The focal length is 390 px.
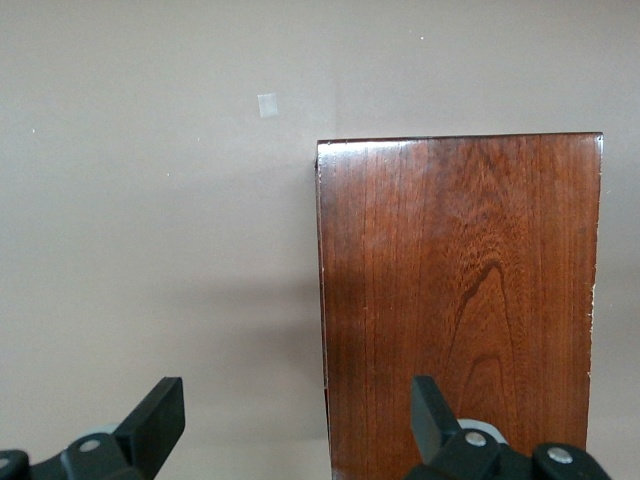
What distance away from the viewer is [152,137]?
1.723 feet

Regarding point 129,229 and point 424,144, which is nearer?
point 424,144

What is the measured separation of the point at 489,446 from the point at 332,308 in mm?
252

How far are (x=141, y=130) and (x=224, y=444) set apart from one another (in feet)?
1.555

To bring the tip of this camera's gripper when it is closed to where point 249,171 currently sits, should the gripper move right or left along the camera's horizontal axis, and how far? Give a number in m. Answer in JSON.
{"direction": "left", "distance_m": 0.092}

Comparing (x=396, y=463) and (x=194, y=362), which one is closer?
(x=396, y=463)

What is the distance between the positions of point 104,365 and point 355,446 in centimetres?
39.9

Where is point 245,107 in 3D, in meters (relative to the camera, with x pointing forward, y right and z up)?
(0.527, -0.106, 0.186)

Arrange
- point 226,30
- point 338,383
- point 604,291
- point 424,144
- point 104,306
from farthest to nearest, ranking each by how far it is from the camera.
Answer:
point 604,291
point 104,306
point 226,30
point 338,383
point 424,144

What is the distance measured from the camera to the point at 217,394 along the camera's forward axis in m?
0.575

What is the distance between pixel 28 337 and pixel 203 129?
39.0cm

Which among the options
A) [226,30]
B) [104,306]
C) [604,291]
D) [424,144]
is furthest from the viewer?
[604,291]

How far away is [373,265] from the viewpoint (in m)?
0.348

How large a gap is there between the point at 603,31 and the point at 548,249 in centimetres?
39.6

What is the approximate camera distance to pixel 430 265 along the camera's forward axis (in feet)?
1.153

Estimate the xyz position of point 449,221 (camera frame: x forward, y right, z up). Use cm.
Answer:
(34.7, 11.3, 2.0)

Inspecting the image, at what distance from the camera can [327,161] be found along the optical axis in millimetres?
334

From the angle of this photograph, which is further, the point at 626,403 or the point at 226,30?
the point at 626,403

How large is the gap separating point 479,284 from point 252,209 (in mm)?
319

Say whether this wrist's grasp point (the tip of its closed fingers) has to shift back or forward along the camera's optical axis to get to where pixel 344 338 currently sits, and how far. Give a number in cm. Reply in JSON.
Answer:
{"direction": "forward", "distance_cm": 19.2}

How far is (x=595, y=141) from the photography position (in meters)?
0.345

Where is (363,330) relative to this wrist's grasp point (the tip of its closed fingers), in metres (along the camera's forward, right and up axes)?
(0.192, 0.047, -0.017)

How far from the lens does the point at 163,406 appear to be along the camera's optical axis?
0.133 metres

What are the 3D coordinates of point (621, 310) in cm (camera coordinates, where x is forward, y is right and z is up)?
(59.2, 46.0, -10.2)

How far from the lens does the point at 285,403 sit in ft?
1.911

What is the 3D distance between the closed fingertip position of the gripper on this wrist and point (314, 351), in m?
0.421

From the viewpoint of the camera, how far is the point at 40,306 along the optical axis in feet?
1.793
